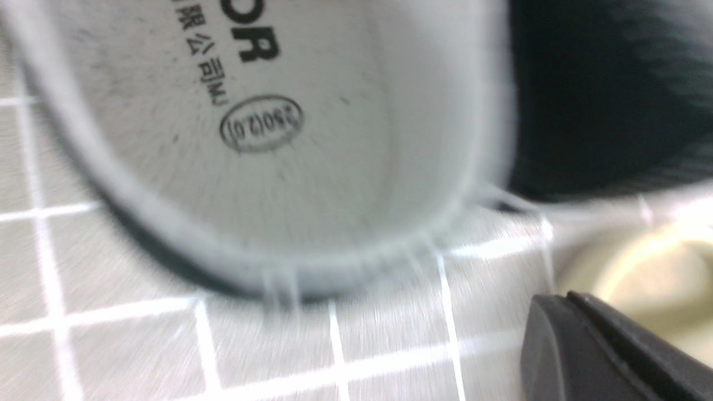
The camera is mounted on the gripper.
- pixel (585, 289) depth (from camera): 21.3 cm
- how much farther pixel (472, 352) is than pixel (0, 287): 3.6 cm
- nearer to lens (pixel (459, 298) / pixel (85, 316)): pixel (85, 316)
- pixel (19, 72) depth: 19.4 cm
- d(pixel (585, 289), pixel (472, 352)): 5.5 cm
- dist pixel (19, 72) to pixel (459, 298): 19.5 cm
